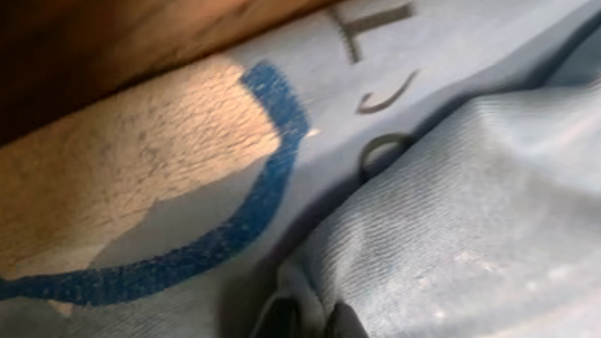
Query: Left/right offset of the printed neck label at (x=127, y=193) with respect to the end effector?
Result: 3.1 centimetres to the left.
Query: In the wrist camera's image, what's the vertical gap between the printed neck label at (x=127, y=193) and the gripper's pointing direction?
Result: 2.7 centimetres up in the wrist view.
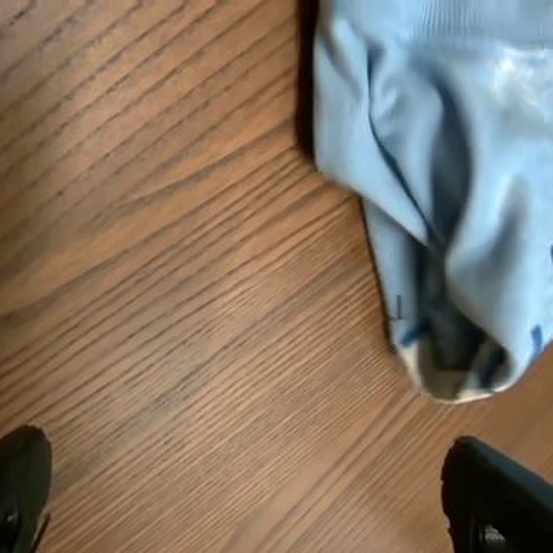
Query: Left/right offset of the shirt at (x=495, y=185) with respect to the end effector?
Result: 9.7 centimetres to the right.
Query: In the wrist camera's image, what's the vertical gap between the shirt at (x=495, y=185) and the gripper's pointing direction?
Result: 1.9 centimetres up in the wrist view.
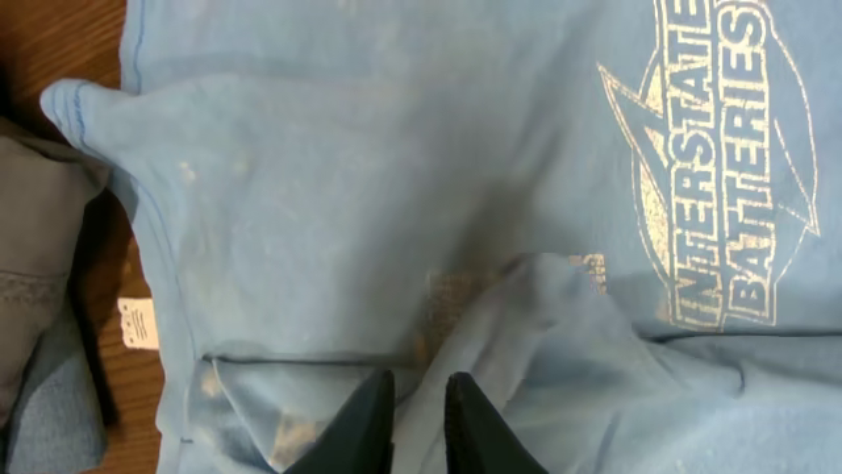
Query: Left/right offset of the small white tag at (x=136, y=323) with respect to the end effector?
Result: 14.7 centimetres to the left.
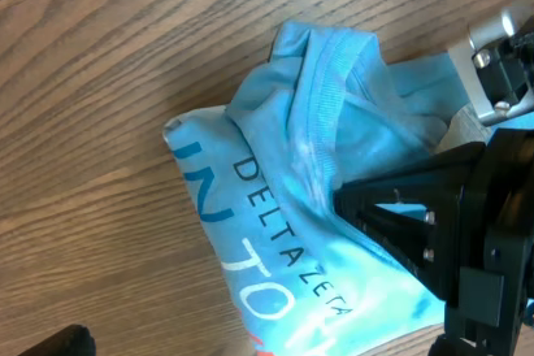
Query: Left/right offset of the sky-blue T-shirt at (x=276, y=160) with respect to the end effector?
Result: 0.7 centimetres to the right.
